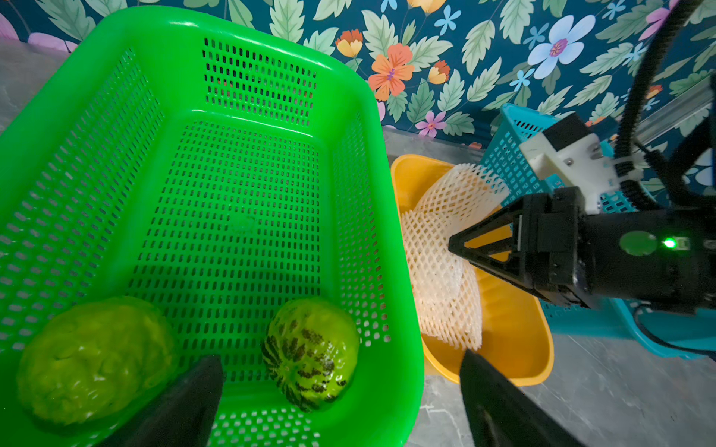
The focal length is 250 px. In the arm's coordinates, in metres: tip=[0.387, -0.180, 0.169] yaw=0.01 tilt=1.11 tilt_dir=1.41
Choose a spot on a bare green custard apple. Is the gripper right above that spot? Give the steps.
Bare green custard apple: at (309, 348)
Spot straight below the gripper: (302, 386)
Gap right in the picture: about 0.001 m
Gap up in the picture: about 0.020 m
Picture right, in the arm's axes = (cos(yaw), sin(yaw)) = (cos(0.01), sin(0.01)) = (1.000, 0.010)
Picture up, in the arm's axes = (-sin(yaw), cos(yaw)) = (-0.010, 1.000)
Move = gap right * picture right + gap up * picture up = 0.001 * (1.000, 0.010) + 0.020 * (-0.010, 1.000) = (0.001, 0.020) m
Goal = tip + move = (0.387, -0.180) + (0.001, 0.020) = (0.388, -0.160) m
Length of the move = sqrt(0.001^2 + 0.020^2) = 0.02002 m
Lined up (within 0.02 m)? 0.02002 >= 0.02, so no
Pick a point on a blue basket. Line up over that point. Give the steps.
Blue basket: at (608, 315)
Spot straight below the gripper: (302, 386)
Gap right in the picture: about 0.307 m
Gap up in the picture: about 0.063 m
Picture right, in the arm's axes = (cos(yaw), sin(yaw)) = (cos(0.01), sin(0.01)) = (1.000, 0.010)
Picture up, in the arm's axes = (-sin(yaw), cos(yaw)) = (-0.010, 1.000)
Move = gap right * picture right + gap up * picture up = 0.307 * (1.000, 0.010) + 0.063 * (-0.010, 1.000) = (0.306, 0.066) m
Goal = tip + move = (0.387, -0.180) + (0.306, 0.066) = (0.693, -0.114) m
Length of the move = sqrt(0.306^2 + 0.066^2) = 0.313 m
Lined up to begin with (within 0.02 m)? 0.313 >= 0.02, so no
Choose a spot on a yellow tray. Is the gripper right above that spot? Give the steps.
Yellow tray: at (518, 346)
Spot straight below the gripper: (302, 386)
Gap right in the picture: about 0.232 m
Gap up in the picture: about 0.040 m
Picture right, in the arm's axes = (cos(yaw), sin(yaw)) = (cos(0.01), sin(0.01)) = (1.000, 0.010)
Picture up, in the arm's axes = (-sin(yaw), cos(yaw)) = (-0.010, 1.000)
Move = gap right * picture right + gap up * picture up = 0.232 * (1.000, 0.010) + 0.040 * (-0.010, 1.000) = (0.232, 0.042) m
Goal = tip + move = (0.387, -0.180) + (0.232, 0.042) = (0.619, -0.138) m
Length of the move = sqrt(0.232^2 + 0.042^2) = 0.236 m
Lined up (within 0.02 m)? 0.236 >= 0.02, so no
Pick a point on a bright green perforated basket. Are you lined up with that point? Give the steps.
Bright green perforated basket: at (197, 190)
Spot straight below the gripper: (302, 386)
Gap right in the picture: about -0.121 m
Gap up in the picture: about 0.173 m
Picture right, in the arm's axes = (cos(yaw), sin(yaw)) = (cos(0.01), sin(0.01)) = (1.000, 0.010)
Picture up, in the arm's axes = (-sin(yaw), cos(yaw)) = (-0.010, 1.000)
Move = gap right * picture right + gap up * picture up = -0.121 * (1.000, 0.010) + 0.173 * (-0.010, 1.000) = (-0.123, 0.172) m
Goal = tip + move = (0.387, -0.180) + (-0.123, 0.172) = (0.264, -0.008) m
Length of the move = sqrt((-0.123)^2 + 0.172^2) = 0.211 m
Lined up (within 0.02 m)? 0.211 >= 0.02, so no
